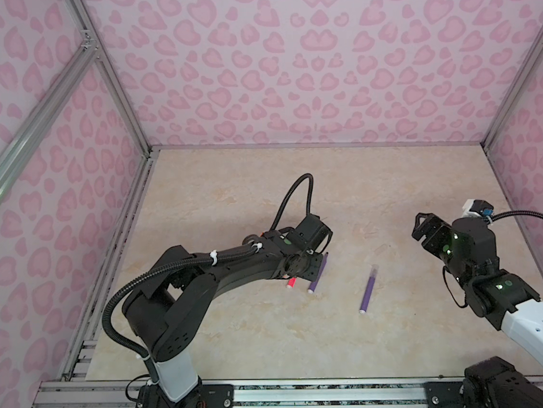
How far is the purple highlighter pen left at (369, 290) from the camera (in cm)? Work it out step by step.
Actual span: about 13.3 cm
Edge pixels: (361, 314), (377, 266)
Span in the image = sqrt((377 - 361)^2 + (314 - 266)^2) = 51 px
Focal length: about 360 px
Distance from the camera = focal length * actual span / span in the image = 360 * 13.3 / 51 = 93.9 cm
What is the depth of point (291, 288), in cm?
90.7
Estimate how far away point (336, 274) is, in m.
0.939
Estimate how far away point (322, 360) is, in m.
0.809
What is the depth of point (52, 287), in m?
0.825
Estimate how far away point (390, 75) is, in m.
1.066
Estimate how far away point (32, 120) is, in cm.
73.6
